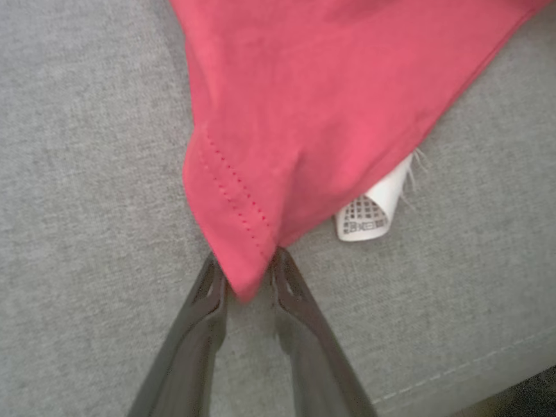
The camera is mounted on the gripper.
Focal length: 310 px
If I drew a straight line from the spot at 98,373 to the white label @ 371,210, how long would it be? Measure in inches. About 4.0 inches
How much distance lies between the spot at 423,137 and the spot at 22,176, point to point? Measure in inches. About 5.3 inches
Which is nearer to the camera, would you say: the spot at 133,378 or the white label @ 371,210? The spot at 133,378
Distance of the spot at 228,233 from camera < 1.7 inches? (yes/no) No
